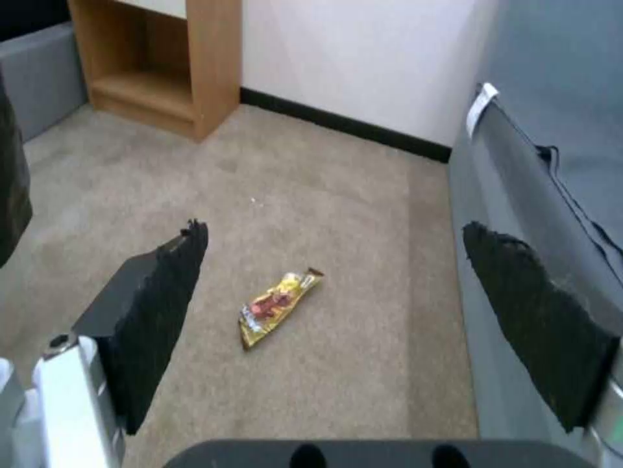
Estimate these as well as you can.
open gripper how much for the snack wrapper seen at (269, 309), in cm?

6.1

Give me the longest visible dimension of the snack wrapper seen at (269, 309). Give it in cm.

19.2

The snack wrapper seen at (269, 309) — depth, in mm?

623

